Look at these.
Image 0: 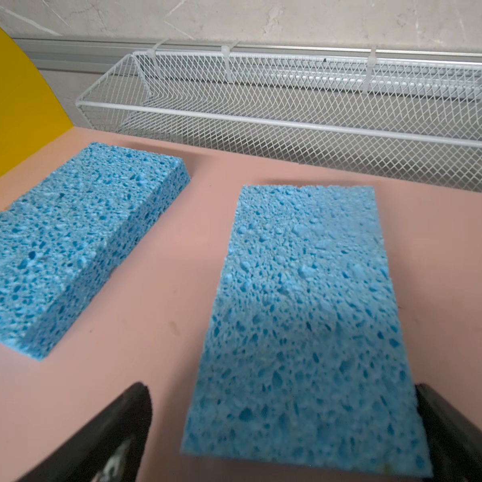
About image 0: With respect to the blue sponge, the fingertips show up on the right side of the frame.
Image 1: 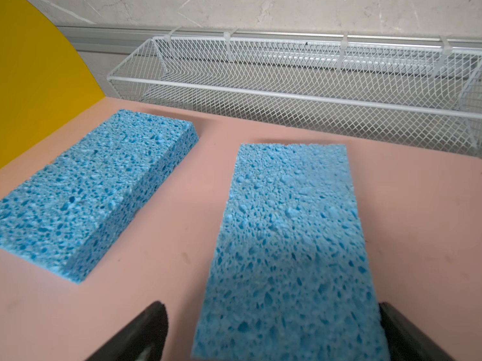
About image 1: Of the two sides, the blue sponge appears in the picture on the left.
